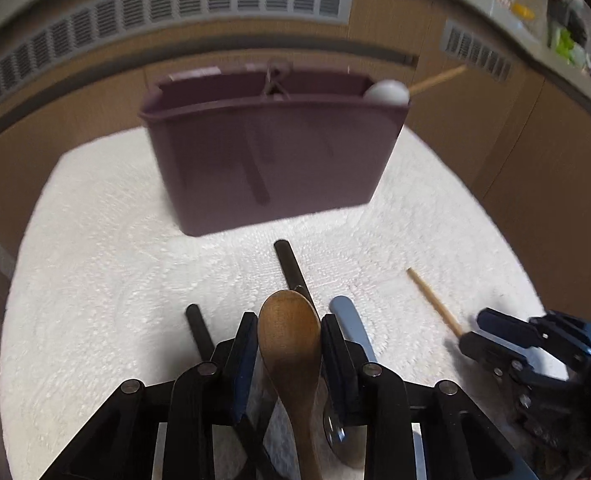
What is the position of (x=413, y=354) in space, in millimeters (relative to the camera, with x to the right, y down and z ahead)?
(82, 78, 152)

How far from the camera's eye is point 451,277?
19.6 centimetres

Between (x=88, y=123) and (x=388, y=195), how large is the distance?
0.429 metres

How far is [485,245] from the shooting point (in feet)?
0.744

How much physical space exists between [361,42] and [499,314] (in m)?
0.405

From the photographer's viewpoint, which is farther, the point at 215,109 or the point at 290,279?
the point at 290,279

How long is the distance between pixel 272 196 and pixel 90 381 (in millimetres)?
188

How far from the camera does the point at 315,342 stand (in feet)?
0.368

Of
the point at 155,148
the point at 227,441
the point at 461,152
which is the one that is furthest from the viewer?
the point at 461,152

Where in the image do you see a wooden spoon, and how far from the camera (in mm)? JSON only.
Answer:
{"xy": [289, 337], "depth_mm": 113}

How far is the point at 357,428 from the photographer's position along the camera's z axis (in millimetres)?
109

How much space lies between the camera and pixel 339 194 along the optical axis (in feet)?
0.698

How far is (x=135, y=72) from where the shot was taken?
0.249 metres

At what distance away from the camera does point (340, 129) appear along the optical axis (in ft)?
0.519

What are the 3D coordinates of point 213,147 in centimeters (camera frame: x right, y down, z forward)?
(-4.7, -5.5, 13.9)

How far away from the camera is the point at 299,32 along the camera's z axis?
10.95 inches

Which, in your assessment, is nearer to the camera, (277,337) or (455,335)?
(277,337)

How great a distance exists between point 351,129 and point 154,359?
0.197m
